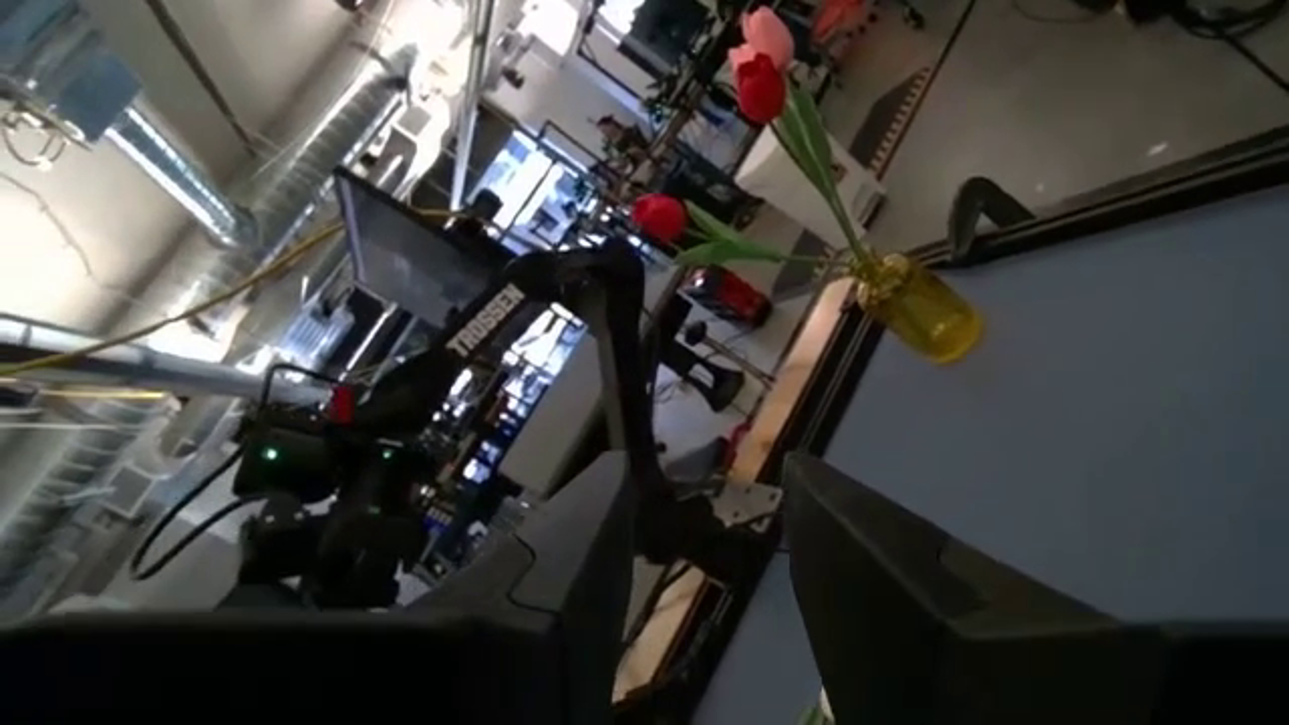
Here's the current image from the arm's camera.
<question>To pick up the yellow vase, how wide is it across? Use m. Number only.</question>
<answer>0.059</answer>
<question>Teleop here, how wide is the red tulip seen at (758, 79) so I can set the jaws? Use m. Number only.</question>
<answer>0.035</answer>
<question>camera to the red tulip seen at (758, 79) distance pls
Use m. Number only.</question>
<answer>0.457</answer>
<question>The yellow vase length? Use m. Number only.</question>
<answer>0.111</answer>
